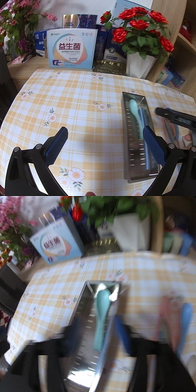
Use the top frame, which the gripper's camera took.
How far away does the printed box at (71,49) sit from the point where this was shot? In inches, please. A rough figure will do. Roughly 17 in.
How much distance separates the camera from the point at (102,168)? In inches, please. A rough figure will do. Its depth is about 7 in.
What's nearer the camera in this picture, the blue utensil at (143,120) or the point at (100,90)? The blue utensil at (143,120) is nearer the lens.
For this image, determine the depth of the point at (84,90). In inches, please. A rough figure will do. It's about 14 in away.
